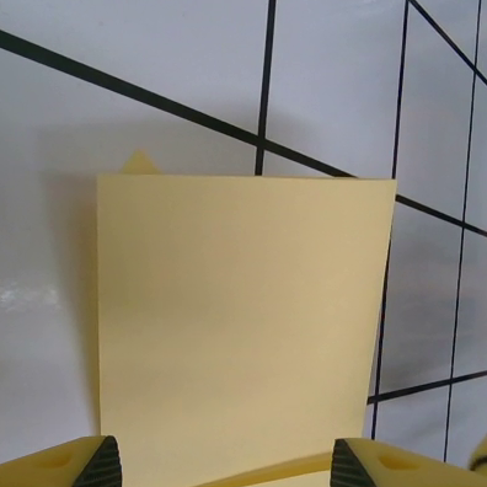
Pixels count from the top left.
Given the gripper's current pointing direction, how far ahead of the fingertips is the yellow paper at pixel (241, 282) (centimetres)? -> 5.6
